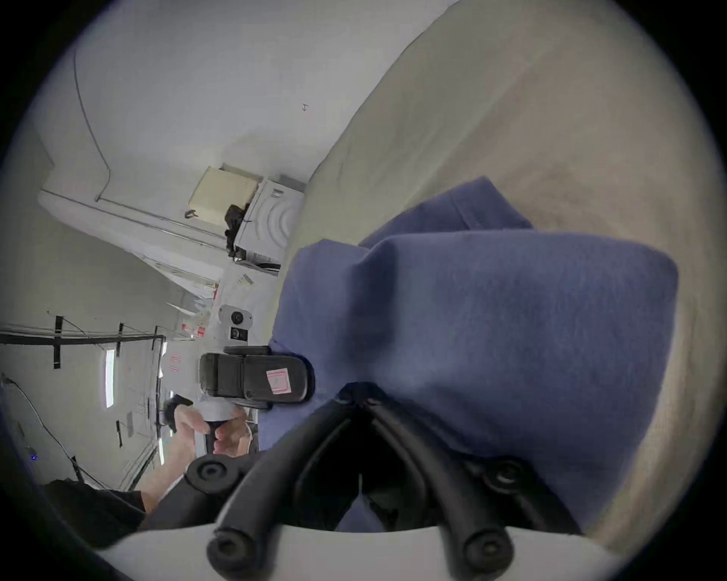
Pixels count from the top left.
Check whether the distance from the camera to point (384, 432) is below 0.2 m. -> yes
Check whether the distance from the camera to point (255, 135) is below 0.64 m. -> no
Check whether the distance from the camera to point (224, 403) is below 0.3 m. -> yes
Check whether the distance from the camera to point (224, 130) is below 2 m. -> yes
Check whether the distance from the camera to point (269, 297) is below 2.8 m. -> yes
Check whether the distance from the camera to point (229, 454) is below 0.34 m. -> yes
